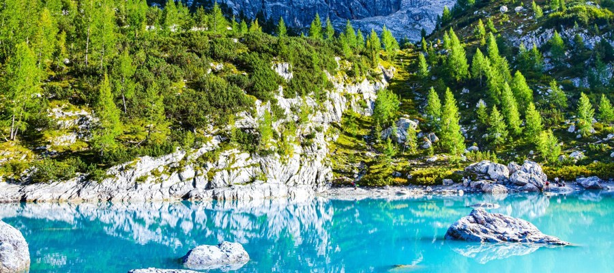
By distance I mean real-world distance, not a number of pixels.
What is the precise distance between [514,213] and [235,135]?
140 feet

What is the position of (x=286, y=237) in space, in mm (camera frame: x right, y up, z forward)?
(-1330, -6652, 24016)

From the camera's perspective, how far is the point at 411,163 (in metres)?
66.5

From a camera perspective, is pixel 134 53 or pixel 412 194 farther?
pixel 134 53

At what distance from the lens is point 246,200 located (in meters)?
50.0

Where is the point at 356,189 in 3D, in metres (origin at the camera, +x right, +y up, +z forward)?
(7.93, -8.47, 58.22)

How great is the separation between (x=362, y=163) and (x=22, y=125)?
52.5 m

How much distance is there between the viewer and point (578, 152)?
59812mm

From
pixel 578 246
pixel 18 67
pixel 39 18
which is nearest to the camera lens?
pixel 578 246

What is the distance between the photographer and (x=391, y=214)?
34.3 m

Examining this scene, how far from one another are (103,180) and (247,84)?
35122 mm

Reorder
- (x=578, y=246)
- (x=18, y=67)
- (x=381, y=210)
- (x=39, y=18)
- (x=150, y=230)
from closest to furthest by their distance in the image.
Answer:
(x=578, y=246)
(x=150, y=230)
(x=381, y=210)
(x=18, y=67)
(x=39, y=18)

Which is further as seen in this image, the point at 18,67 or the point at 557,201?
the point at 18,67

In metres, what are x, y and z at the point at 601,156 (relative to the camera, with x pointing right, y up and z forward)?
(46.98, -3.21, 57.97)

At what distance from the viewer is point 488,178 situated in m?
55.2

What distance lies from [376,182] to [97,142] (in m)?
41.7

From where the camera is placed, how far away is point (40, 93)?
55.6 m

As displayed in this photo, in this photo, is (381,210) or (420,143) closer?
(381,210)

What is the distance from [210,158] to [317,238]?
3462cm

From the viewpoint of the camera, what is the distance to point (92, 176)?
1845 inches

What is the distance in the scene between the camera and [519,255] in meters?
17.4

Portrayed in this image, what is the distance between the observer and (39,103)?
53250 mm

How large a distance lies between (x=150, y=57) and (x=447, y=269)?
72.3 meters
